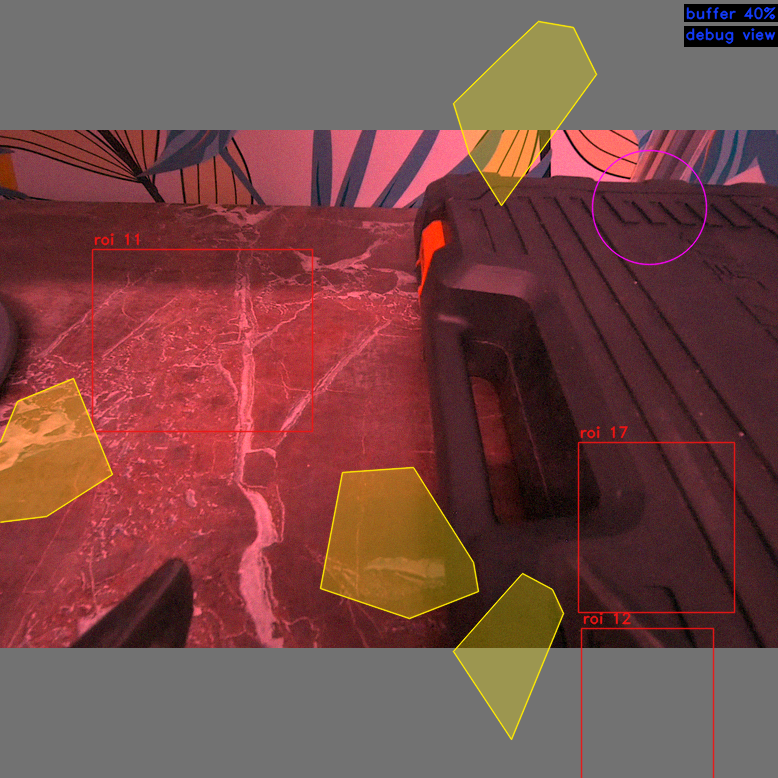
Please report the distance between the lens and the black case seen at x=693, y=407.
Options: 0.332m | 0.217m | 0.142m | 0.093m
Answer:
0.142m
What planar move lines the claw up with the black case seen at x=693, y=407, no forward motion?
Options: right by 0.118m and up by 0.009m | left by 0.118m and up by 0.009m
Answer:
right by 0.118m and up by 0.009m
